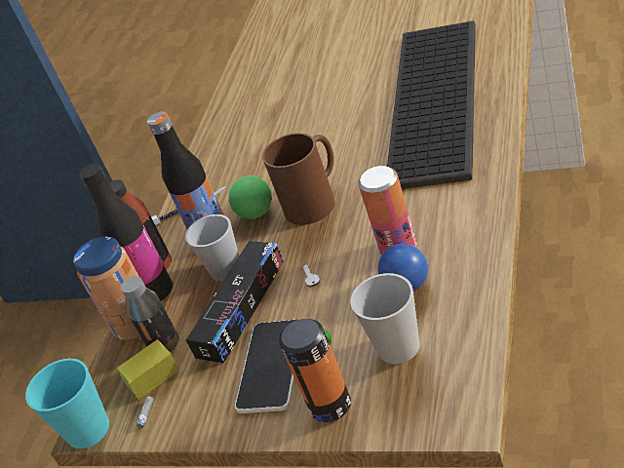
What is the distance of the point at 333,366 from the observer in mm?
1155

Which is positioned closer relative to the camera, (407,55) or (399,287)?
(399,287)

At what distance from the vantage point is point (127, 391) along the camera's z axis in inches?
52.52

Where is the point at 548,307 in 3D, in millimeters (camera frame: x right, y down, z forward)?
(570, 177, 2395)

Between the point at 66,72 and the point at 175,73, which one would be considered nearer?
the point at 175,73

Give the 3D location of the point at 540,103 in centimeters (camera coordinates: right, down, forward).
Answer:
(60.5, -34.4, 262.9)

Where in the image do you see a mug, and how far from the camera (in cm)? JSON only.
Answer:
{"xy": [301, 177], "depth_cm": 143.6}

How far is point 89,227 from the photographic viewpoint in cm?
270.1

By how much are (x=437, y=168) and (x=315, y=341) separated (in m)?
0.46

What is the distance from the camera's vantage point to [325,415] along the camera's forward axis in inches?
46.71

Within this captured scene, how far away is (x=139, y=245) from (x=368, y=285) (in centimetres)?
35.5

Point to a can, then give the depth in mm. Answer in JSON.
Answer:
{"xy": [315, 370], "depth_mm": 1135}

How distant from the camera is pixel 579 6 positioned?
10.994 ft

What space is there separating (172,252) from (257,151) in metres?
0.25

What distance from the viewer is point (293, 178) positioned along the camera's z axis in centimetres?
143.5

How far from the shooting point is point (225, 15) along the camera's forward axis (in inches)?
159.01

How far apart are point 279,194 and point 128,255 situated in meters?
0.24

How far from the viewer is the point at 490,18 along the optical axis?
70.21 inches

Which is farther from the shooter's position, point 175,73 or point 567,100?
point 175,73
